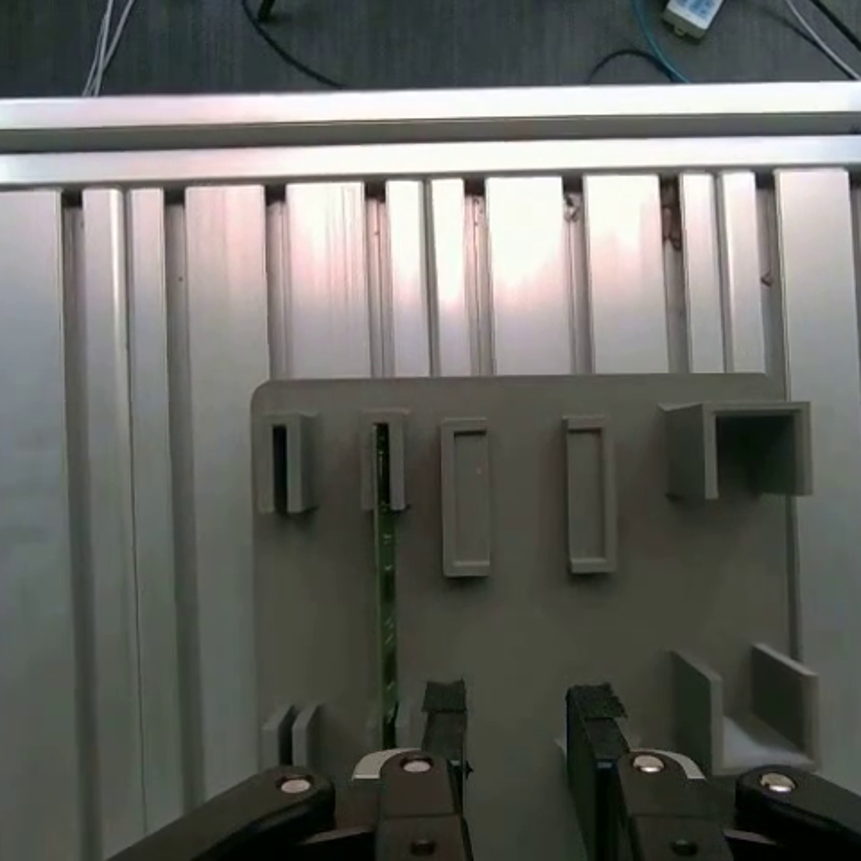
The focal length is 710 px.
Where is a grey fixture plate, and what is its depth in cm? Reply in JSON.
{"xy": [668, 574], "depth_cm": 27.6}
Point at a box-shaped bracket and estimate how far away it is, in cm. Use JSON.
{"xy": [756, 440], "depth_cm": 26.8}
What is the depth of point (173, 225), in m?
0.28
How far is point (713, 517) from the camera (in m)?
0.28
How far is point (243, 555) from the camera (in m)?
0.28
